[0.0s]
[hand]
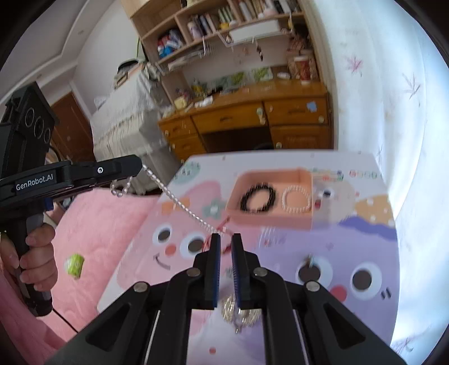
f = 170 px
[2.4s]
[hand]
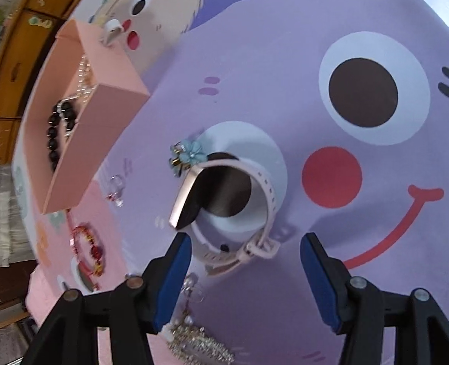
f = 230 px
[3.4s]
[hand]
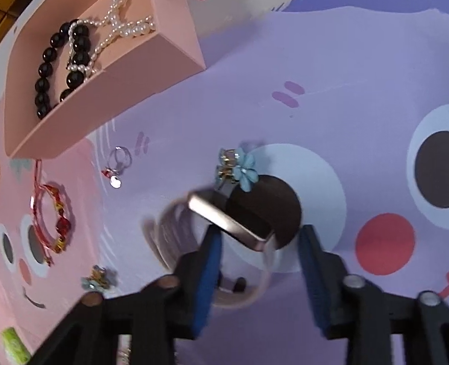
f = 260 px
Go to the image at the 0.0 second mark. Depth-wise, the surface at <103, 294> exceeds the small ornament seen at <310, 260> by 8.1 cm.
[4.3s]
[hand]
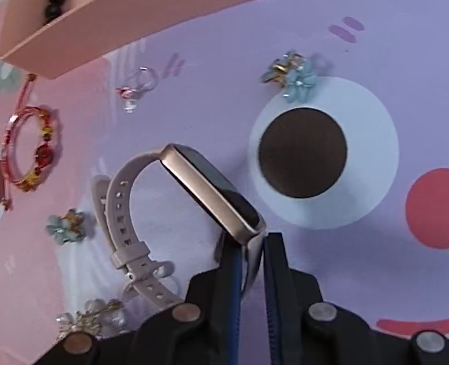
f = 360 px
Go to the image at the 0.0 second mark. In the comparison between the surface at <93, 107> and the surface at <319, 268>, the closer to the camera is the surface at <319, 268>.
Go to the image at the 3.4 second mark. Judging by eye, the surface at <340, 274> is 7.9 cm from the camera.
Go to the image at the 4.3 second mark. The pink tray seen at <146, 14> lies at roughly 17.4 cm from the camera.
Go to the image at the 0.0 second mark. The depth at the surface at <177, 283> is 6.8 cm.
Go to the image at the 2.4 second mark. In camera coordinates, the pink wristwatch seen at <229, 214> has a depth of 14.4 cm.
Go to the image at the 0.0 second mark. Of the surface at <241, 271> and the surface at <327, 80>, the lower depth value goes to the surface at <241, 271>.
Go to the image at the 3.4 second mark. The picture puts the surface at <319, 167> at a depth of 12.3 cm.
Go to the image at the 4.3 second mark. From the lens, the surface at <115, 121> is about 19.8 cm away.
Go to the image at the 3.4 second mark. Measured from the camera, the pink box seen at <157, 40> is 10.0 cm away.
